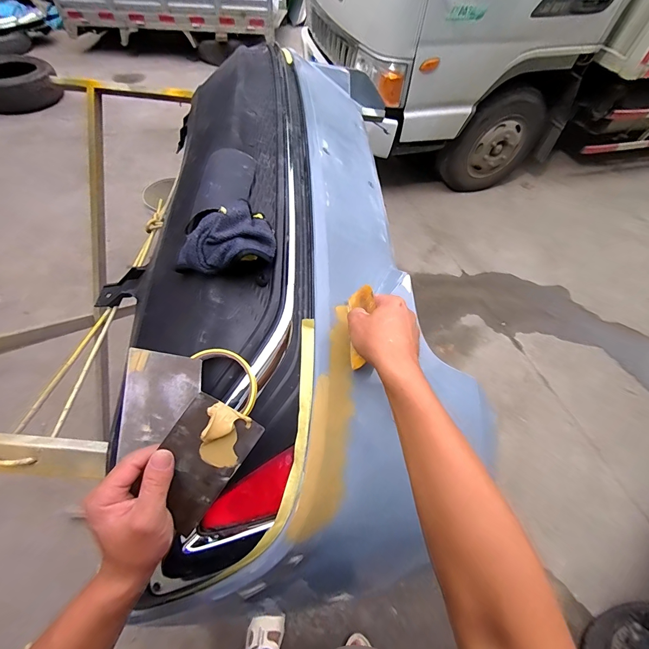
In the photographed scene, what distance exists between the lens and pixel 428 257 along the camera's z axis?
198.6 centimetres

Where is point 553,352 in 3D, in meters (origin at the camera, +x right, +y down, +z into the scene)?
(1.153, 0.143, 1.652)

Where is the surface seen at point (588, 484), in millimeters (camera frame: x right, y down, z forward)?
(990, 600, 1230)

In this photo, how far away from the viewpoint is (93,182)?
0.98 m

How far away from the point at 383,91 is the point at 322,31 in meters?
0.79

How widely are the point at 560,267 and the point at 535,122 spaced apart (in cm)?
94.3

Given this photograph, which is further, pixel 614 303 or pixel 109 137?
pixel 109 137

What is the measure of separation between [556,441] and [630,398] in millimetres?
458

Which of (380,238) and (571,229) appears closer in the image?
(380,238)

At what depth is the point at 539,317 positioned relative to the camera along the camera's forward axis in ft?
5.90

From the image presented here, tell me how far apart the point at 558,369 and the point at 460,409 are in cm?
150.1

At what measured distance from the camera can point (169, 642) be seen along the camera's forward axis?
39.79 inches

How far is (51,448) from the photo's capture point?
0.40 m

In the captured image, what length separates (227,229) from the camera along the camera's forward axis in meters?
0.39

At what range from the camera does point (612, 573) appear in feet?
3.68

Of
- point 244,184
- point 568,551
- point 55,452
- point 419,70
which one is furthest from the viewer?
point 419,70

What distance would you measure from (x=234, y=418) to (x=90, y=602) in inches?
7.40

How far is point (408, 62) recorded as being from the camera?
1.62 meters

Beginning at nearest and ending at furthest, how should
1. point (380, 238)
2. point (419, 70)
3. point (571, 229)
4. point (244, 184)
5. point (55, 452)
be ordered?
point (55, 452)
point (244, 184)
point (380, 238)
point (419, 70)
point (571, 229)

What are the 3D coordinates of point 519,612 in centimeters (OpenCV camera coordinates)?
(12.2, 18.1, 20.6)

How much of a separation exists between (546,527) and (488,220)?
72.13 inches

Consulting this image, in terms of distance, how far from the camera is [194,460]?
301mm
